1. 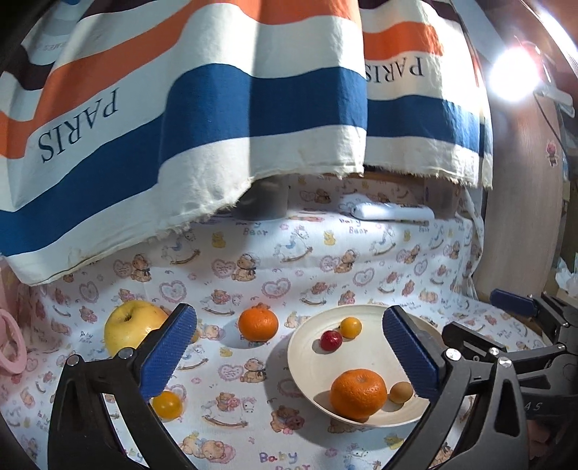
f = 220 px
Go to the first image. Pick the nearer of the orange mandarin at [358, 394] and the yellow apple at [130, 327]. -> The orange mandarin
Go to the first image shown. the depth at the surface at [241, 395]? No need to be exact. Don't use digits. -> Eighteen centimetres
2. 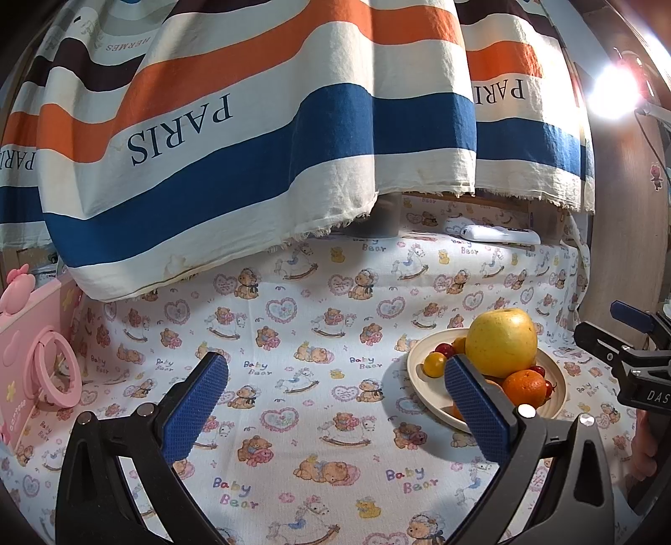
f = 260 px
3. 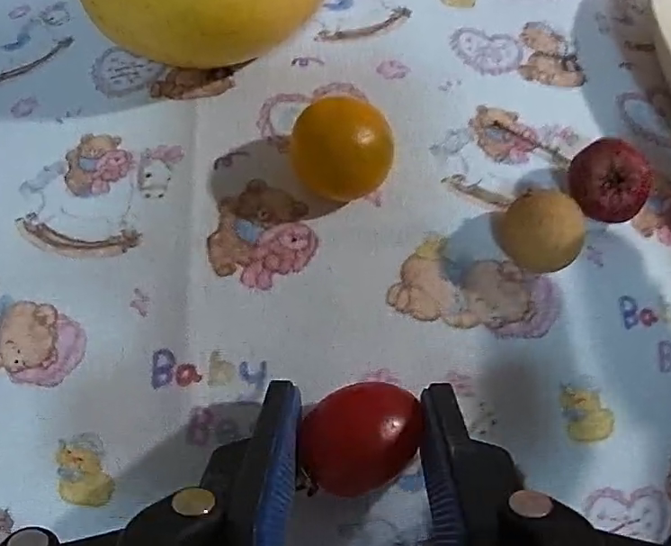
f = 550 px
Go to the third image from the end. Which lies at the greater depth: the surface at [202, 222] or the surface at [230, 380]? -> The surface at [202, 222]
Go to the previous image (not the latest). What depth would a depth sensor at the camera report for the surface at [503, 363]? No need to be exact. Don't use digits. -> Twenty-one centimetres
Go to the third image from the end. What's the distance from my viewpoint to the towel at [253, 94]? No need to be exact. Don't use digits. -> Eighteen centimetres
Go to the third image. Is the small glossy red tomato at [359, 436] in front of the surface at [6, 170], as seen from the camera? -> Yes
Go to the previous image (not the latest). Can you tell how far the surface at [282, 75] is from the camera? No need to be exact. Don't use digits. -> Nineteen centimetres
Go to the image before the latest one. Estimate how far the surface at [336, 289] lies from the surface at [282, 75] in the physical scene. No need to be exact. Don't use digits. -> Twenty-four centimetres
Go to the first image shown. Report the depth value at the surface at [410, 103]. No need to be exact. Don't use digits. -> Twenty-three centimetres
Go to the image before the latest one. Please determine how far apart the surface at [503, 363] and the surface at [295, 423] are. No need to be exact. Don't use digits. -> Twenty-one centimetres
